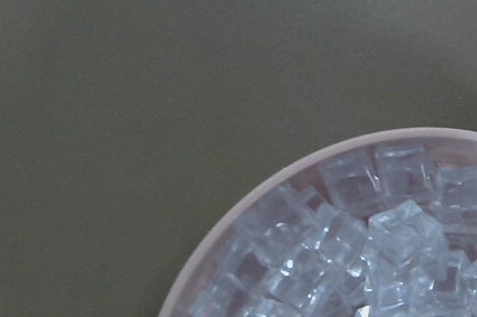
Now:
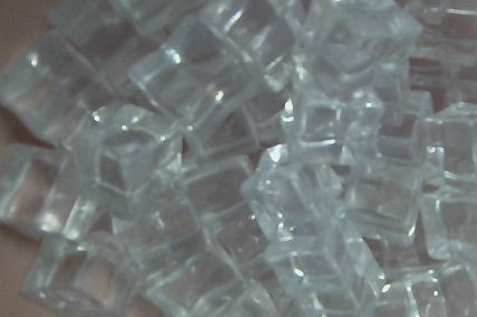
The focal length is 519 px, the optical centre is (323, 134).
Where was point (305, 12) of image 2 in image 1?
[367, 227]
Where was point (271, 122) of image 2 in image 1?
[356, 292]
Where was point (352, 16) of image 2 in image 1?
[397, 228]
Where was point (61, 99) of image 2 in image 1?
[226, 306]
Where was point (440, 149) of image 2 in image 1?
out of view
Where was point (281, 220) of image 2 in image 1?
out of view
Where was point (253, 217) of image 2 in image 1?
out of view
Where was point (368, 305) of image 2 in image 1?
out of view
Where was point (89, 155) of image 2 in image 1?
out of view
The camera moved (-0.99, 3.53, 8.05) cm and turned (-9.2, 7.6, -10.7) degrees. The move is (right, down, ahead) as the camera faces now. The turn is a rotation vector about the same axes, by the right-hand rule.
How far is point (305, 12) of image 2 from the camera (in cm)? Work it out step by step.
In image 1: (367, 227)
Lens distortion: small
Corrected for the turn = (367, 227) rotated by (9.2, -7.6, 10.7) degrees = (288, 143)
Disparity in y = 143 - 12 = 131 px
Pixels from centre = 143 - 134 = 9 px
Depth = (focal length * move down - pixels from centre * move ahead) / disparity = (519 * 3.53 - 9 * 8.05) / 131 = (1832.07 - 72.45) / 131 = 1759.62 / 131 = 13.4 cm
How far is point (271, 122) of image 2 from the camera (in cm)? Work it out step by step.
In image 1: (356, 292)
Lens distortion: small
Corrected for the turn = (356, 292) rotated by (9.2, -7.6, 10.7) degrees = (266, 202)
Disparity in y = 202 - 122 = 80 px
Pixels from centre = 202 - 134 = 68 px
Depth = (focal length * move down - pixels from centre * move ahead) / disparity = (519 * 3.53 - 68 * 8.05) / 80 = (1832.07 - 547.4) / 80 = 1284.67 / 80 = 16.1 cm
